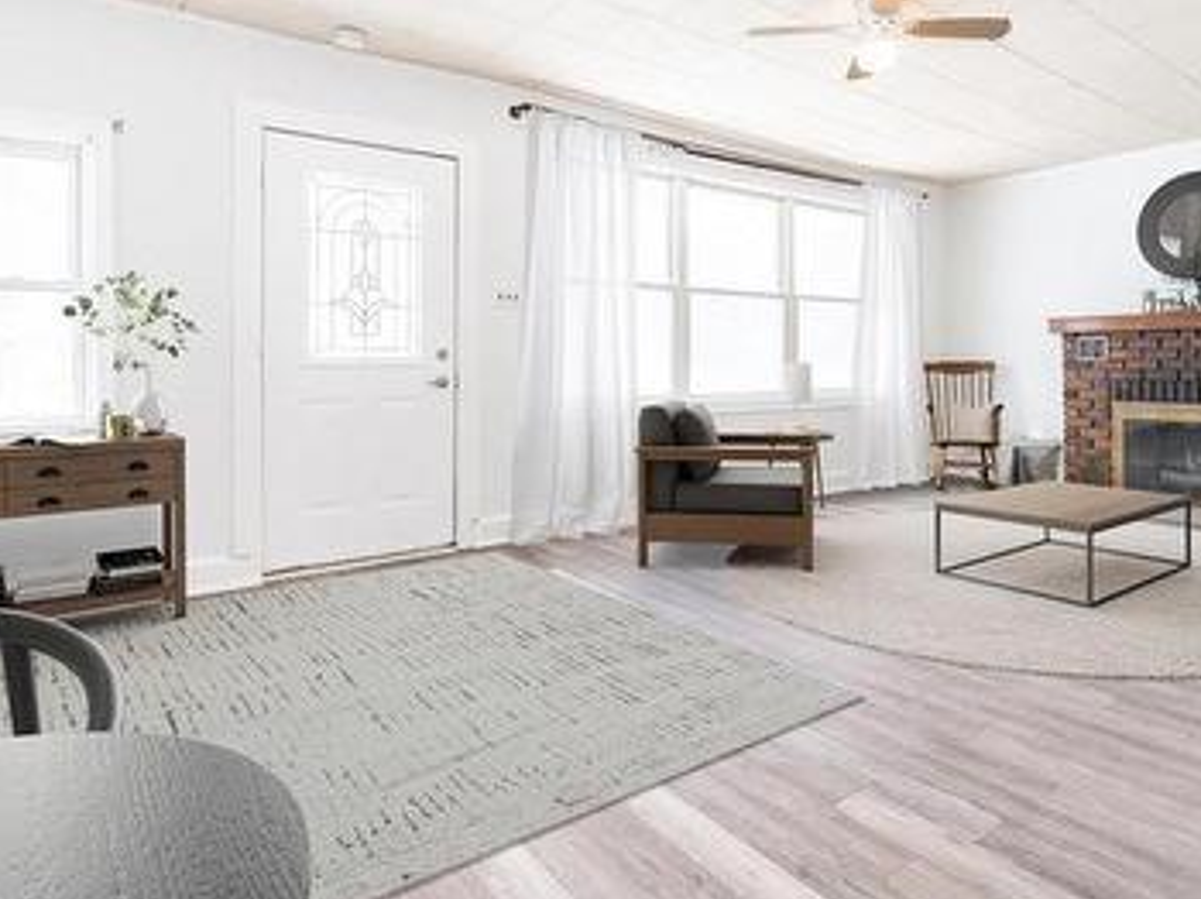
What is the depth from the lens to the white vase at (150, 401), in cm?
328.5
